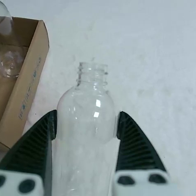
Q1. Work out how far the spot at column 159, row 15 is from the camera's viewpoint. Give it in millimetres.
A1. 354 mm

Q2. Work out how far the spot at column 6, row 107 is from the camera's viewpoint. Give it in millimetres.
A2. 179 mm

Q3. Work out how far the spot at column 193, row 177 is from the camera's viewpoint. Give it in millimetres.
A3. 212 mm

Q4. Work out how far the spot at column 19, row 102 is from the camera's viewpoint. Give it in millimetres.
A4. 200 mm

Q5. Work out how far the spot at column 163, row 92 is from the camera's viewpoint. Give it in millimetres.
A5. 267 mm

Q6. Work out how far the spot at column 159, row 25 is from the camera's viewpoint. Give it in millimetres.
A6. 341 mm

